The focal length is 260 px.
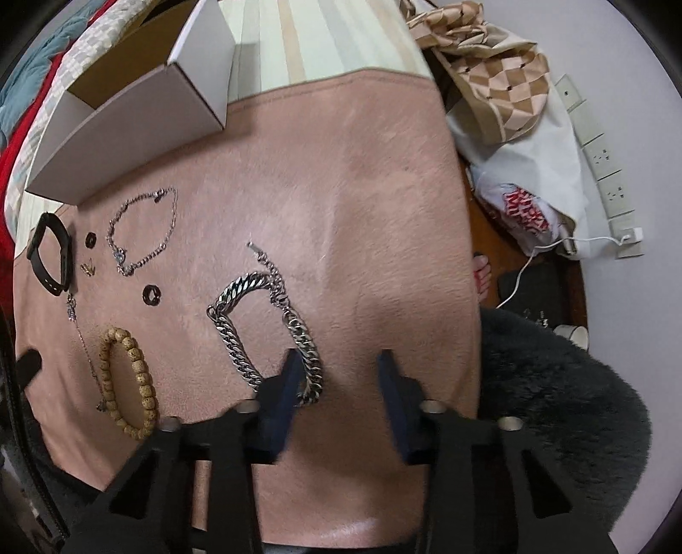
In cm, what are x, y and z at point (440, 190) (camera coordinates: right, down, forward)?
(5.8, -5.7, 13.6)

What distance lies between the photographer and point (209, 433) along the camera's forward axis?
6.7 centimetres

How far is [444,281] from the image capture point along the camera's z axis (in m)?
0.13

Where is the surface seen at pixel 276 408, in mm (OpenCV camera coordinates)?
(-21, 40, 80)

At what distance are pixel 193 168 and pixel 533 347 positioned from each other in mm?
290

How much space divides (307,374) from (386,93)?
0.598ft

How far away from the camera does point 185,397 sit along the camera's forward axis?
0.446 feet

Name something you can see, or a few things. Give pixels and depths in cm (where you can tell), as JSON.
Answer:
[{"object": "thin silver bracelet", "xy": [145, 230]}, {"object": "wooden bead bracelet", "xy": [128, 375]}, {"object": "heavy silver chain bracelet", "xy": [239, 333]}, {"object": "pink cloth-covered table", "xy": [362, 179], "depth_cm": 13.6}, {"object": "dark fluffy seat cover", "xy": [554, 384], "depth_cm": 12.1}]

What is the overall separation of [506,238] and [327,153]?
1.987 feet

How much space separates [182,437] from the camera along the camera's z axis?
0.202 ft

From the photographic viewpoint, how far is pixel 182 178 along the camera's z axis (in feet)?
0.46

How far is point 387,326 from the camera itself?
133 millimetres

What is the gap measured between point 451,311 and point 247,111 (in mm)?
181

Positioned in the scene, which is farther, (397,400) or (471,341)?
(471,341)

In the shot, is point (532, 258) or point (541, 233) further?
point (532, 258)

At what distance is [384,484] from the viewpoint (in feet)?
0.42

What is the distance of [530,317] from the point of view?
520 mm
